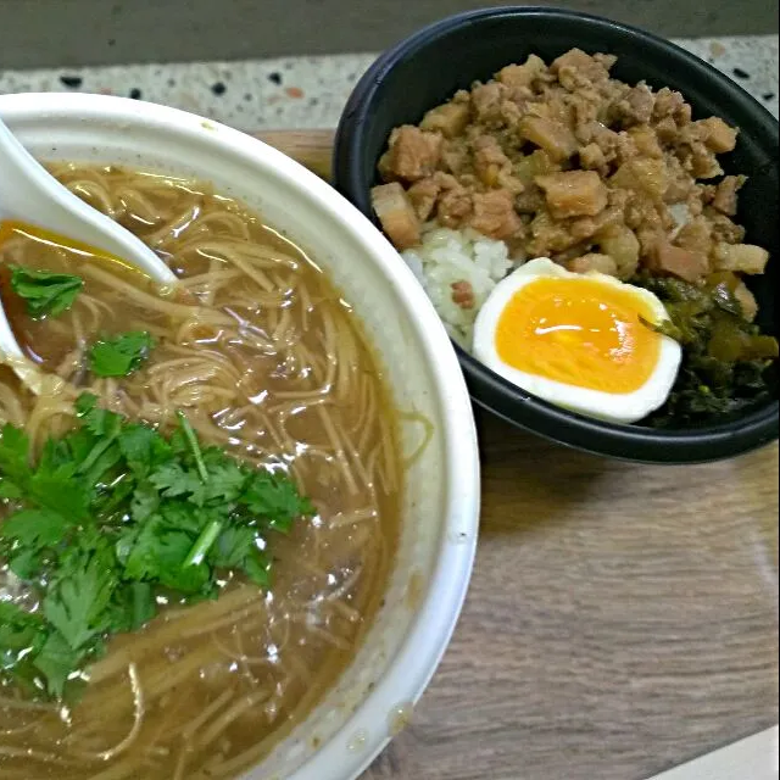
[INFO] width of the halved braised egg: 0.034m
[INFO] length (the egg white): 0.050m
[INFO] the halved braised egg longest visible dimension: 0.050m
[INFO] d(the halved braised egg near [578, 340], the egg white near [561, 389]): 0.015m
